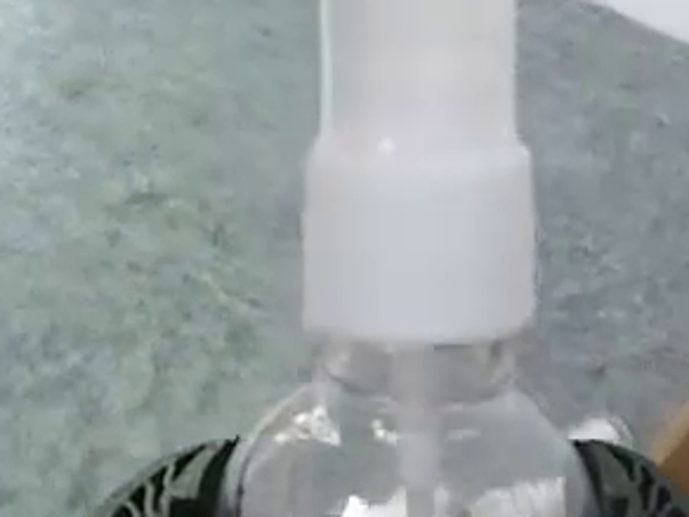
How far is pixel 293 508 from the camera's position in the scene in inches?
4.41

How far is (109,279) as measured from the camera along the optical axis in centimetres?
37.3

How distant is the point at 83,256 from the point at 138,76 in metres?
0.12

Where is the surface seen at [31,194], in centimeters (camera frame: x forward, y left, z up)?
(40.7, 11.5, 2.4)

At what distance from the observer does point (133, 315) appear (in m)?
0.36

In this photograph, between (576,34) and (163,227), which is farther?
(576,34)

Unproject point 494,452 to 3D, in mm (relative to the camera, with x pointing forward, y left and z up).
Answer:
(109, -15, -20)

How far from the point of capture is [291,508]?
0.11 metres

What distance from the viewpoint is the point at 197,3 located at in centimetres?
53.1

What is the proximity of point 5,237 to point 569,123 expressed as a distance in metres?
0.25

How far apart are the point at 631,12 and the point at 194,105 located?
252mm

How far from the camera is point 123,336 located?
0.35 meters

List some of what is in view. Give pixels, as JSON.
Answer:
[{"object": "clear bottle", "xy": [407, 466]}]

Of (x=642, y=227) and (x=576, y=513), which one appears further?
(x=642, y=227)

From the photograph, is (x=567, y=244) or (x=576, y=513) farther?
(x=567, y=244)

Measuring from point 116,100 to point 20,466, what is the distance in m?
0.19

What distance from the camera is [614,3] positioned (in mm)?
570

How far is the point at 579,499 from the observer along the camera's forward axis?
0.11 meters
